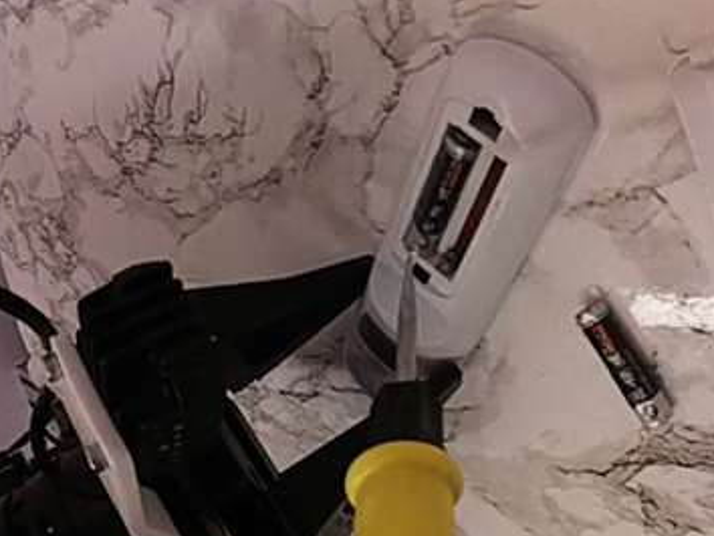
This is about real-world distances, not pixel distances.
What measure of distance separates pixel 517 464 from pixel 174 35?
235mm

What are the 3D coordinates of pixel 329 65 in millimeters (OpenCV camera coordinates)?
(-10, -72, 241)

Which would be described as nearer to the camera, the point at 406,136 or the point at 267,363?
the point at 406,136

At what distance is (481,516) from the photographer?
26.6 centimetres

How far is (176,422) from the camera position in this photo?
0.456 ft

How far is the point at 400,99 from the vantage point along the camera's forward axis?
0.23m

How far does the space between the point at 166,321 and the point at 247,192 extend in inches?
6.63

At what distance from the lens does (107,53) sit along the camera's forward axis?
0.35 m

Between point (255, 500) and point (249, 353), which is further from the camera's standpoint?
point (249, 353)

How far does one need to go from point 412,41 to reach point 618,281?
98mm

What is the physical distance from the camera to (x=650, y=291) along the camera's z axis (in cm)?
18.5

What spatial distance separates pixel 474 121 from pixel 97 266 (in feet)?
1.08

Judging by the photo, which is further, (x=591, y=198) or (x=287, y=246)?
(x=287, y=246)

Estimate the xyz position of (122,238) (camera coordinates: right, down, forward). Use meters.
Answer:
(-0.141, -0.017, 0.401)

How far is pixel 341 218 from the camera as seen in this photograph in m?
0.26

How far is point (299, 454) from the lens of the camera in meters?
0.34

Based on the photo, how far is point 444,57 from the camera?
206 mm

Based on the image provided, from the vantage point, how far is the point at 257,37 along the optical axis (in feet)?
0.86

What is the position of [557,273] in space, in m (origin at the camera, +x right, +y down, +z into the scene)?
(0.061, 0.002, 0.205)

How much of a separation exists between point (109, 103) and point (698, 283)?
311 millimetres

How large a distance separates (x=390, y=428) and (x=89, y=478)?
0.452ft

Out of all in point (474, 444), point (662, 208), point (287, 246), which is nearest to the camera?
point (662, 208)

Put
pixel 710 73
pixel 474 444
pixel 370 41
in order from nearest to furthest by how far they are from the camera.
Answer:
pixel 710 73
pixel 370 41
pixel 474 444
